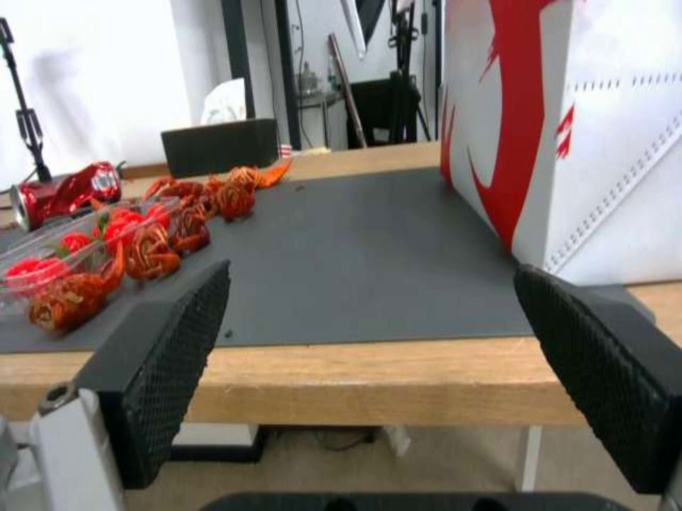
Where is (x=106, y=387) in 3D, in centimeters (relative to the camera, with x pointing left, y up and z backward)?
(5.1, -2.1, -7.3)

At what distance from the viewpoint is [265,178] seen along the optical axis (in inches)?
22.69

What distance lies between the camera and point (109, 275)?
29.0 centimetres

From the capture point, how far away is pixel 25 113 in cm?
72.6

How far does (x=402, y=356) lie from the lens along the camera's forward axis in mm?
184

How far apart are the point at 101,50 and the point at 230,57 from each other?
293 millimetres

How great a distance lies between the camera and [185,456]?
3.719ft

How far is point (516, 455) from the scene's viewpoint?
102.7 centimetres

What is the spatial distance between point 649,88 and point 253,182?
0.473 metres

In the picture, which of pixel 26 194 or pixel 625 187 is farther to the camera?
pixel 26 194

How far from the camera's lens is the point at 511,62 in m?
0.238

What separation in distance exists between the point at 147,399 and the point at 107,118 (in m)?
0.977

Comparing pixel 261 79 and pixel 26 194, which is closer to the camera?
pixel 26 194

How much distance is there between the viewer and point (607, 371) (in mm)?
80

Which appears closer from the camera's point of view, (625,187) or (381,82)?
(625,187)

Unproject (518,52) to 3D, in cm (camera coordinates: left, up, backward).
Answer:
(-11.9, 10.2, -22.8)

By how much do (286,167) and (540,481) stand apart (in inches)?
37.23

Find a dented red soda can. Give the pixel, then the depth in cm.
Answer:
(60,191), 52.5 cm
